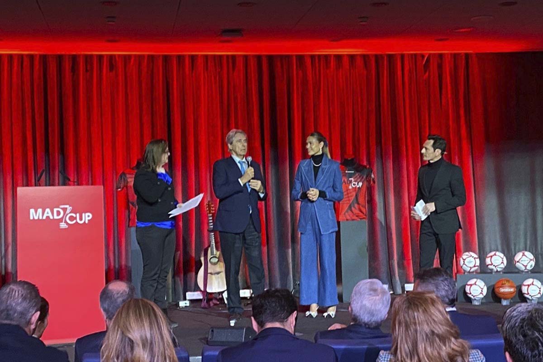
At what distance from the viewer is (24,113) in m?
8.02

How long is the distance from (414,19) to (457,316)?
4.47 meters

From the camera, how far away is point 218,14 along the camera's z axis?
671 cm

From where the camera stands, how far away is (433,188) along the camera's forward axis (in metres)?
6.39

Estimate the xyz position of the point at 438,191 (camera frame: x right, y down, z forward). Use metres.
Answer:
(1.44, 0.09, 6.38)

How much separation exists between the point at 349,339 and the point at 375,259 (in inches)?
215

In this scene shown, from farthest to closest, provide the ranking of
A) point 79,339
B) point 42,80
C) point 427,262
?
1. point 42,80
2. point 427,262
3. point 79,339

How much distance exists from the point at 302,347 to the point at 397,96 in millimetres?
6454

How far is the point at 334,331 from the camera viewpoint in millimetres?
3141

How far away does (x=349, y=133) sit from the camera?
28.2 ft

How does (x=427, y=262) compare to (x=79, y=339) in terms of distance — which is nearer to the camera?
(x=79, y=339)

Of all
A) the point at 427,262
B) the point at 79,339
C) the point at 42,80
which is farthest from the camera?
the point at 42,80

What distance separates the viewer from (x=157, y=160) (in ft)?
18.6

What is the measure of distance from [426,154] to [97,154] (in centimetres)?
367

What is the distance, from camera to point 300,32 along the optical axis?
7.57 m

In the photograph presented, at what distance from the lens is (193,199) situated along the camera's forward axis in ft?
19.2

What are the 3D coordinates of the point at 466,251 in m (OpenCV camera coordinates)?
(2.29, 0.83, 8.69)

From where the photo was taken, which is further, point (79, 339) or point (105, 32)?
point (105, 32)

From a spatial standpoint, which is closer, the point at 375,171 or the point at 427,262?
the point at 427,262

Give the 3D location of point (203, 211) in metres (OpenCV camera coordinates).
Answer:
(-0.76, 0.35, 8.22)

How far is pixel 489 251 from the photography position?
8.77 meters

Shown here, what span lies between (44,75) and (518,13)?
5.01 metres

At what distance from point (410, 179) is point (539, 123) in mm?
1729
